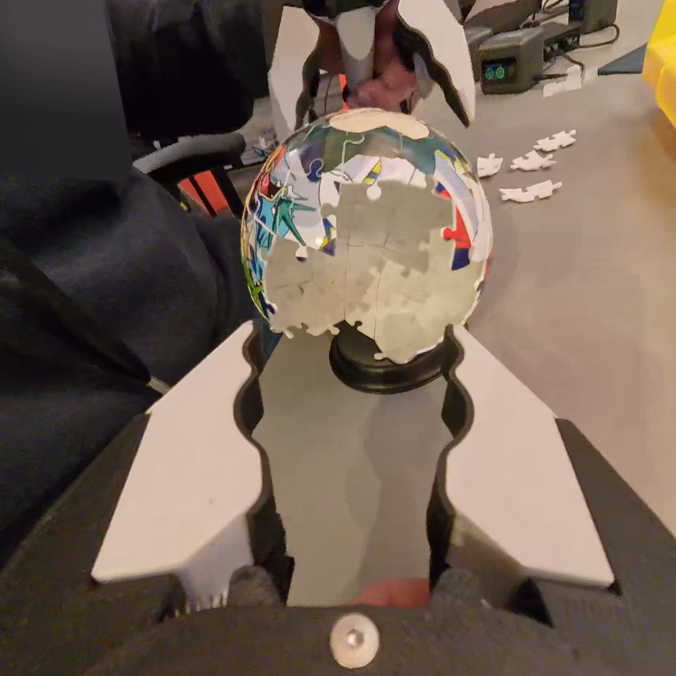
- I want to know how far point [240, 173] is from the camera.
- approximately 286.7 centimetres
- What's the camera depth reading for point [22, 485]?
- approximately 18.7 centimetres
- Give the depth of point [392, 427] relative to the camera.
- approximately 21.4 centimetres
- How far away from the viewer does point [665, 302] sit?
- approximately 21.3 centimetres
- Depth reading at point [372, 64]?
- approximately 29.2 centimetres
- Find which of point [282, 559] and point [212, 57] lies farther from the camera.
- point [212, 57]
